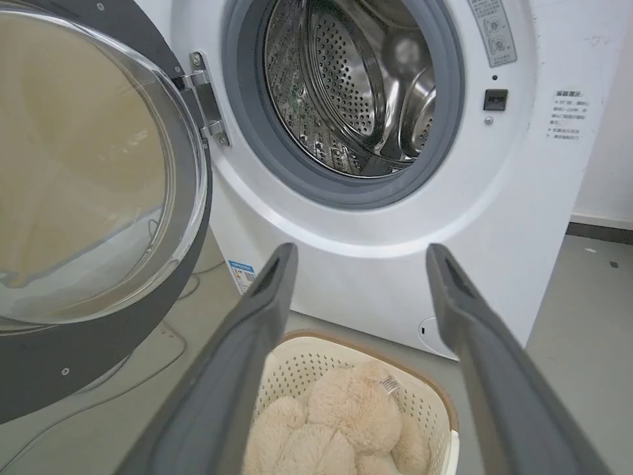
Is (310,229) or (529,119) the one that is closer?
(529,119)

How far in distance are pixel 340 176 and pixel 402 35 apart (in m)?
0.375

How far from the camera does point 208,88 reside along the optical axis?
0.506m

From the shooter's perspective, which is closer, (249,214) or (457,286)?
(457,286)

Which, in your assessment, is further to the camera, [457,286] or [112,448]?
[112,448]

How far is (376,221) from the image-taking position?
0.494 m

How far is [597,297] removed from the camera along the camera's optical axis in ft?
2.132

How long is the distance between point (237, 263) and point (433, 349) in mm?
446

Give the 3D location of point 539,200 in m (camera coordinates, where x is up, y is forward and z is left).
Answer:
(0.041, 0.335, -0.249)

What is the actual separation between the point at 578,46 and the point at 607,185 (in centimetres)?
67.4

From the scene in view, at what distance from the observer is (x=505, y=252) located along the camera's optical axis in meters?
0.394

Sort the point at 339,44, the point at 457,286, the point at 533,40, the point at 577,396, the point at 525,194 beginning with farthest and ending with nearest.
1. the point at 339,44
2. the point at 577,396
3. the point at 525,194
4. the point at 533,40
5. the point at 457,286

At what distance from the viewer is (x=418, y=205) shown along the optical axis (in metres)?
0.441

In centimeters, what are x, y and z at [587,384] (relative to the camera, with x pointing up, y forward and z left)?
(-26.4, 51.5, -47.9)

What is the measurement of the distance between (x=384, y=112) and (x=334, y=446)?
692mm

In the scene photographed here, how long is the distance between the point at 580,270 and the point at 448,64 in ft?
2.288

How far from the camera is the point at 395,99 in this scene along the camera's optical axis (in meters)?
0.740

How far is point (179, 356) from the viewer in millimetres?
747

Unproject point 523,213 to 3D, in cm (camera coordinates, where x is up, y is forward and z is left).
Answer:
(2.8, 35.3, -24.2)

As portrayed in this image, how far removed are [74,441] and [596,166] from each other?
1.242m

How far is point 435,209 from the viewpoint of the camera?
43.0 cm

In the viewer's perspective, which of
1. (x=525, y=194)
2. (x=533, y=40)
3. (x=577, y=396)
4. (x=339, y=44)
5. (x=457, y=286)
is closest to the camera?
(x=457, y=286)

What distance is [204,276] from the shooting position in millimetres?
966
